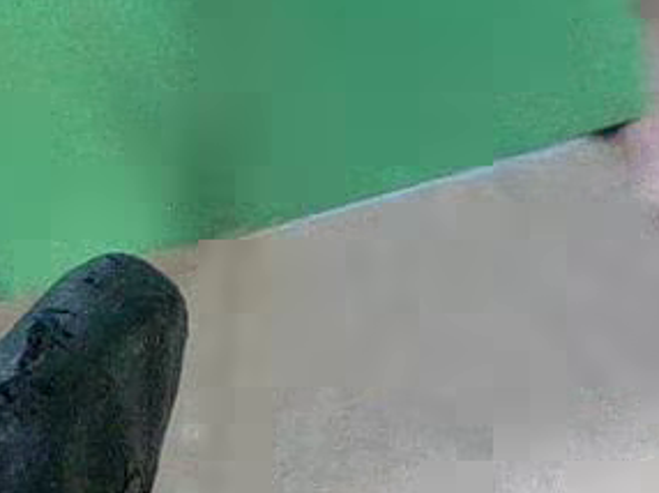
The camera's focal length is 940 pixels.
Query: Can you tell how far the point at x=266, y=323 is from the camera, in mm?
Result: 460 mm
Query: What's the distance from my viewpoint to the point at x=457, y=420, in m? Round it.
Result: 0.36 m
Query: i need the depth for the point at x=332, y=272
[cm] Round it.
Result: 48 cm
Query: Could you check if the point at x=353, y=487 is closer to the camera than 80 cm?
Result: Yes
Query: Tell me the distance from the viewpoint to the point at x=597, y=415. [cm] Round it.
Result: 34 cm
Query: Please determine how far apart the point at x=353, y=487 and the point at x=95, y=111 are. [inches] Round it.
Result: 10 in
